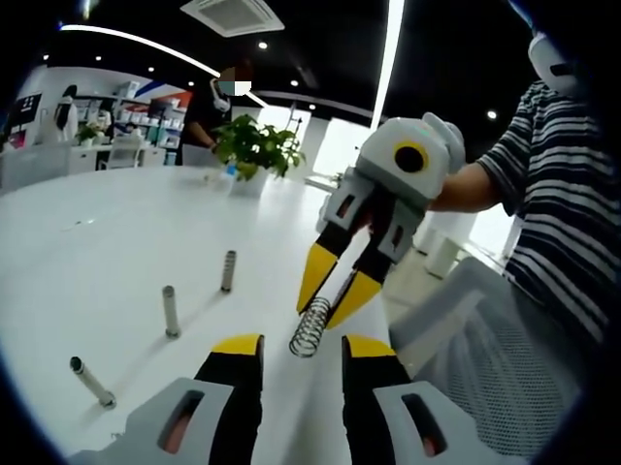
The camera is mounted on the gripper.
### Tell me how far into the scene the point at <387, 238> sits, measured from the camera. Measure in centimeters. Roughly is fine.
~15 centimeters

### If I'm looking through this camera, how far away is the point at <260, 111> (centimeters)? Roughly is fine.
~453 centimeters

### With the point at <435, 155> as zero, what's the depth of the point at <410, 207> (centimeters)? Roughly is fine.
~5 centimeters

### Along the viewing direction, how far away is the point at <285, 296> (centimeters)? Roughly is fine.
~28 centimeters

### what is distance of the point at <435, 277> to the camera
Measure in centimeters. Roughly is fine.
~320 centimeters

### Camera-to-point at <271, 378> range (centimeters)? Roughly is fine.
~16 centimeters

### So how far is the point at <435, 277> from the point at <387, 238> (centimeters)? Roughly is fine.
~387 centimeters

